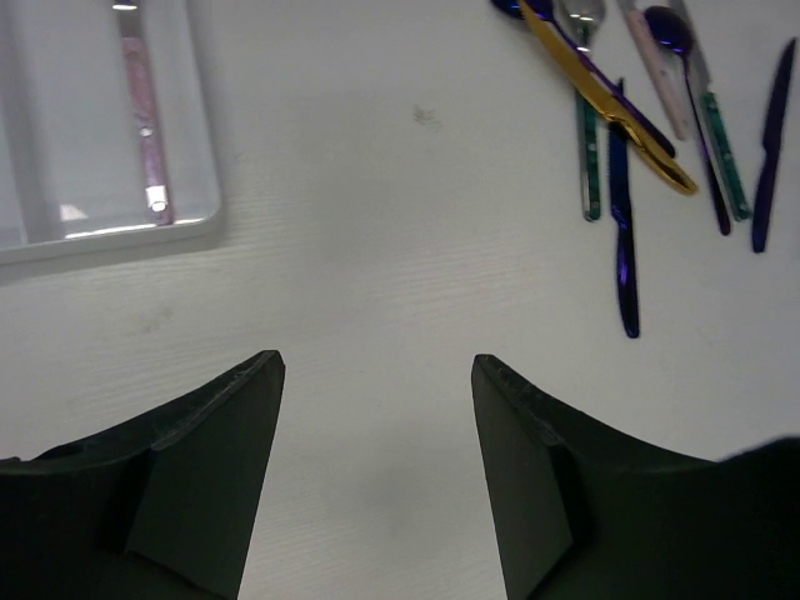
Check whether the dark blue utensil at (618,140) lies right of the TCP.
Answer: Yes
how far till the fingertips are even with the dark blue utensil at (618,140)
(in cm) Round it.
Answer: 27
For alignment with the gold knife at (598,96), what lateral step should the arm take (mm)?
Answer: right 162
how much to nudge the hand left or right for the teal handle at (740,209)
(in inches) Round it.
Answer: right 12
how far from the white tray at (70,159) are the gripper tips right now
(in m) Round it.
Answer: 0.26
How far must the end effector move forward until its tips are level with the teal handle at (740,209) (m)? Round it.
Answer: 0.25
